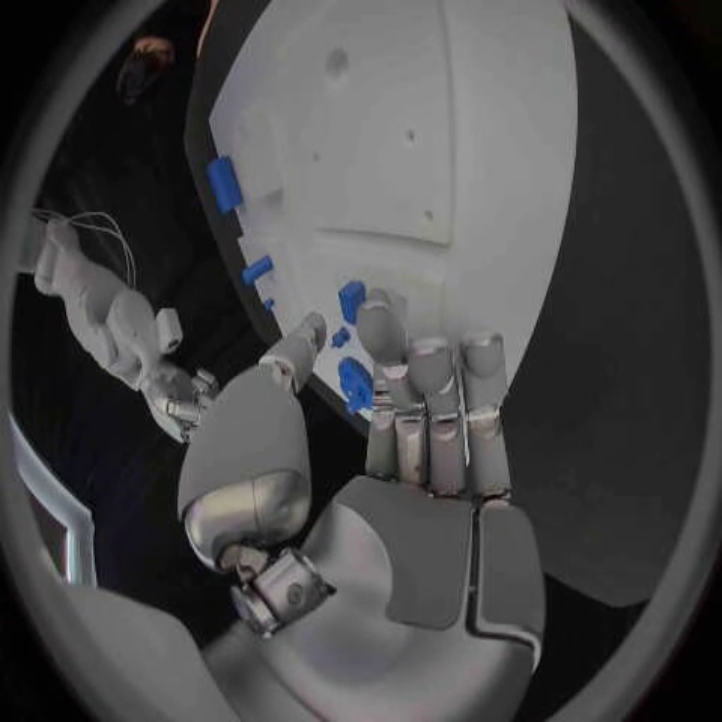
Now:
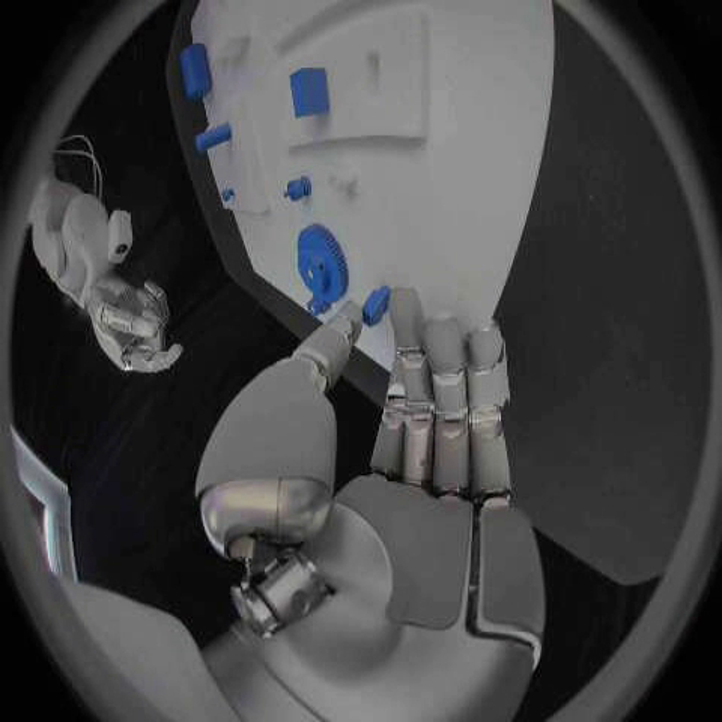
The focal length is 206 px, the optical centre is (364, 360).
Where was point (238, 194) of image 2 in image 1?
[278, 303]
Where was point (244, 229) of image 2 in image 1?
[280, 319]
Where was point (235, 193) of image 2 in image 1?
[275, 303]
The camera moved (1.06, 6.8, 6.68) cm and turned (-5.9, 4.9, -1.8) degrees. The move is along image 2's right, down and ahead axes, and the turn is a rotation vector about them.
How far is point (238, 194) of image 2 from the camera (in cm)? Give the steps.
Match in image 1: (278, 303)
Lens distortion: too large to triangulate
Estimated depth ≈ 19.9 cm
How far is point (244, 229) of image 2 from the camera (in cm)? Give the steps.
Match in image 1: (280, 319)
Lens distortion: too large to triangulate
Estimated depth ≈ 27.8 cm
